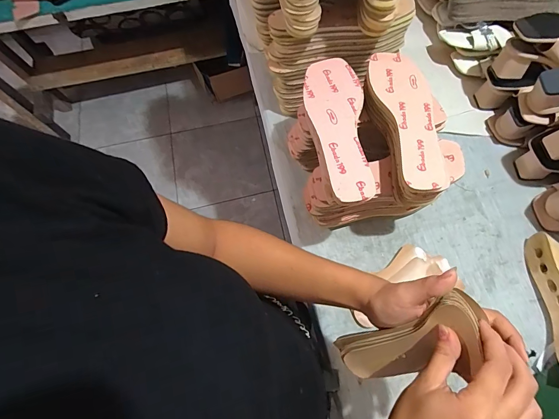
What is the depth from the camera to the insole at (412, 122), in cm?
48.4
